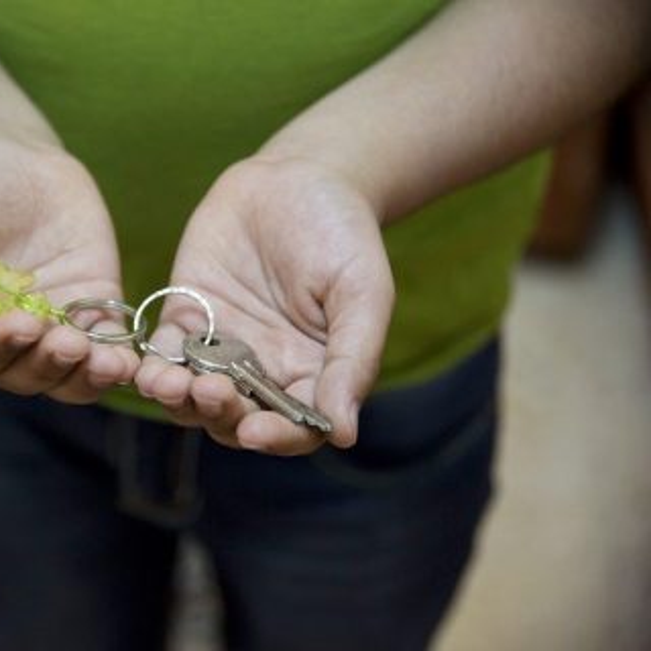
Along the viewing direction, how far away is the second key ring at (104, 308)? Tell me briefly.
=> Close to 28.5 inches.
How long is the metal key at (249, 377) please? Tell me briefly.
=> Around 2.2 inches long.
